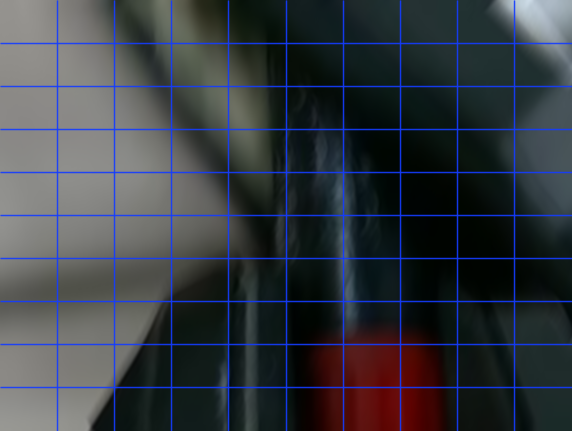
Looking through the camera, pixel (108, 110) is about 5.4 inches away.
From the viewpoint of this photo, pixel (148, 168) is 5.3 inches away.
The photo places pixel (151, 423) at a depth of 2.5 inches.
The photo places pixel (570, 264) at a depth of 3.5 inches.
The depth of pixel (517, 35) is 4.1 inches.
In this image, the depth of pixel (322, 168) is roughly 3.6 inches.
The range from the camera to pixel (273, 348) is 2.9 inches.
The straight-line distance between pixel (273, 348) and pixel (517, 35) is 2.1 inches.
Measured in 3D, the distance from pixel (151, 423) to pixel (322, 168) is 1.5 inches.
